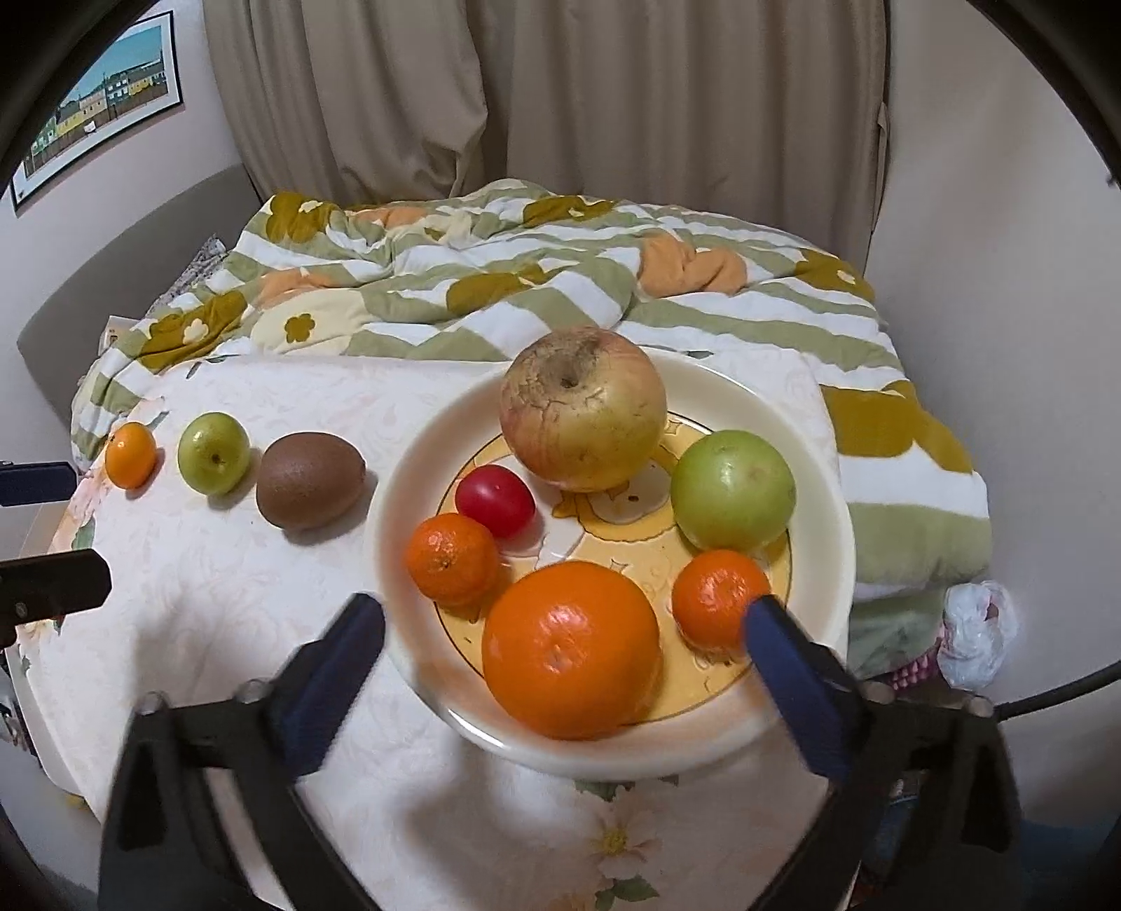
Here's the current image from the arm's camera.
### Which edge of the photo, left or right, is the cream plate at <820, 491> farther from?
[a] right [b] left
[b]

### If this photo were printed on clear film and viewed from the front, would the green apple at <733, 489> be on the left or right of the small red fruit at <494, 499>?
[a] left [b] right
[b]

